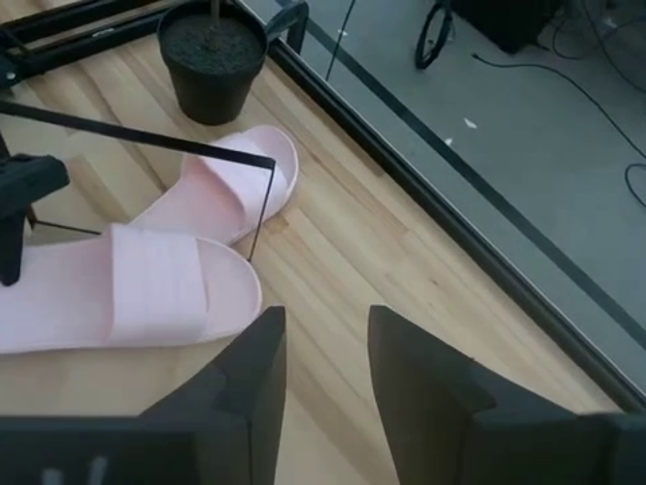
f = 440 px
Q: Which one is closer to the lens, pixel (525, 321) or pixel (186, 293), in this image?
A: It's pixel (186, 293).
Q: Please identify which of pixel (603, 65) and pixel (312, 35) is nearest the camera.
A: Pixel (312, 35) is nearer.
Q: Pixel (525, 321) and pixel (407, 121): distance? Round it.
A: Looks like 1.5 metres.
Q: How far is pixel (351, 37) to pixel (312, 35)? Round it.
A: roughly 0.2 metres
